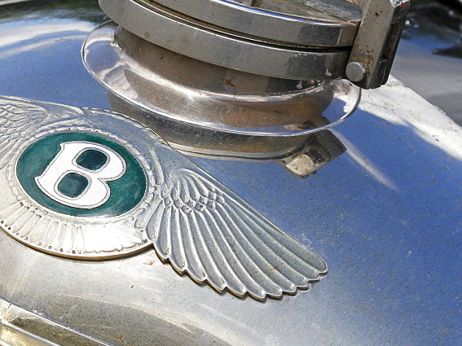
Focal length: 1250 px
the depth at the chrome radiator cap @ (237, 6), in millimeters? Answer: Estimated at 444 millimeters.
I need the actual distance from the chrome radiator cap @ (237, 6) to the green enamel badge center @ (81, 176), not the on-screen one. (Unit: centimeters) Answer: Around 8.2 centimeters.
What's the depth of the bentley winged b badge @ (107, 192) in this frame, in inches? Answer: Close to 17.5 inches.
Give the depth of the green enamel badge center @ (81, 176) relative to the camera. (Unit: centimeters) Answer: Its depth is about 44.8 centimeters.
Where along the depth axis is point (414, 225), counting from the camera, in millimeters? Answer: 446 millimeters from the camera.
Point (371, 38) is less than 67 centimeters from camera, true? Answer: Yes.
